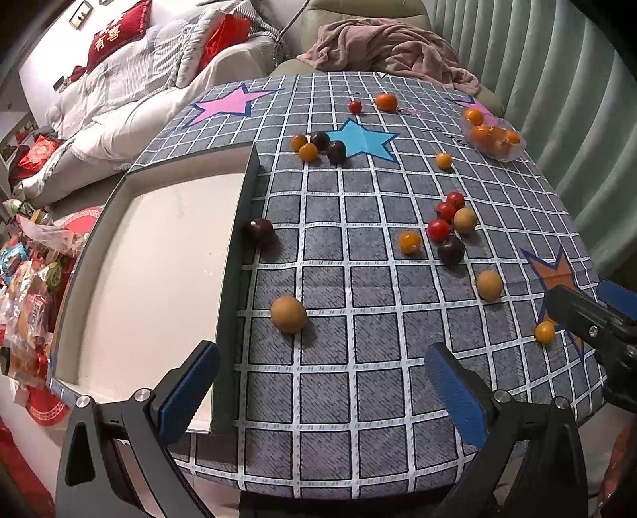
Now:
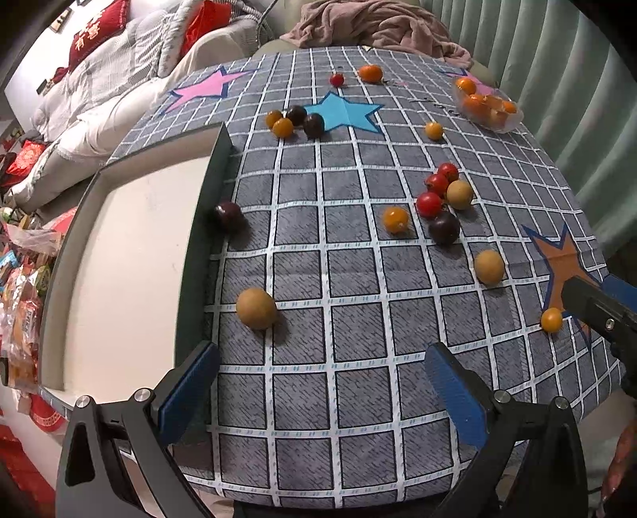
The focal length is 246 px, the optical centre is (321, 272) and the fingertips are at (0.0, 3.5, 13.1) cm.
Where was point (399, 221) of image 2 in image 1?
[412, 244]
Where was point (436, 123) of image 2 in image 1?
[446, 153]
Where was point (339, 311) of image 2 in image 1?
[360, 319]
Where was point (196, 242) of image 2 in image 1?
[234, 253]
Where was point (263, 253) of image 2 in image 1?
[293, 266]
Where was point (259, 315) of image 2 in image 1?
[292, 320]
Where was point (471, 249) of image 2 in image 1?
[474, 269]
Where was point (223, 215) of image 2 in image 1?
[258, 230]
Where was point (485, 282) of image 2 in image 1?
[486, 298]
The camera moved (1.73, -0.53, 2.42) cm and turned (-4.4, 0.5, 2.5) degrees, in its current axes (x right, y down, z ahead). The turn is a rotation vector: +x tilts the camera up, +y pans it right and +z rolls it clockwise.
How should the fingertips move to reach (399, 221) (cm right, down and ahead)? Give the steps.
In image 1: (412, 244)
Lens distortion: too large to triangulate
Depth by eye: about 17.2 cm
Right of the camera: about 5.8 cm
Down from the camera: about -3.8 cm
Offset = (right, down, depth) - fingertips = (5.8, -3.8, 17.2) - (0.0, 3.5, 13.1) = (5.8, -7.3, 4.1) cm
Between the fingers? no
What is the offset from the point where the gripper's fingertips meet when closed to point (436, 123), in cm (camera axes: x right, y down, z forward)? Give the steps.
In image 1: (446, 153)
Lens distortion: too large to triangulate
Depth by eye: about 22.5 cm
Right of the camera: about 13.5 cm
Down from the camera: about -17.4 cm
Offset = (right, down, depth) - fingertips = (13.5, -17.4, 22.5) - (0.0, 3.5, 13.1) = (13.5, -20.9, 9.4) cm
Between the fingers? no
